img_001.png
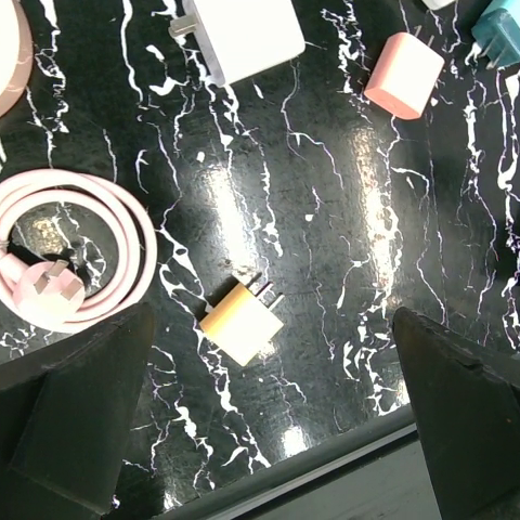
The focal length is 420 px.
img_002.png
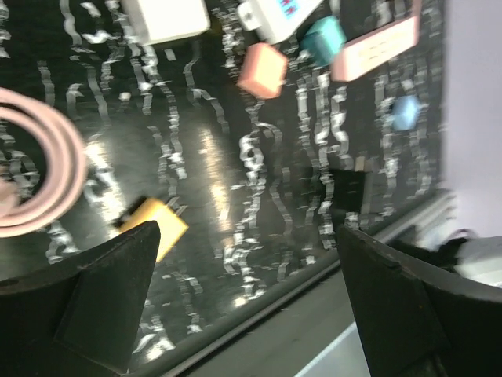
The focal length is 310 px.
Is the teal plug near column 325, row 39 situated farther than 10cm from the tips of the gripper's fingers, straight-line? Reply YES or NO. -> YES
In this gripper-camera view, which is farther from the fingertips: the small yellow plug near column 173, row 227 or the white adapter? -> The white adapter
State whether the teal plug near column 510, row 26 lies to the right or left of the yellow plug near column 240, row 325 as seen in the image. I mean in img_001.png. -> Right
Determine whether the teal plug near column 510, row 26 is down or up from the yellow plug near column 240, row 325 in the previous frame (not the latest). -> Up
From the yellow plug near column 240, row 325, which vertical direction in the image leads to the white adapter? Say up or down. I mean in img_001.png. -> Up
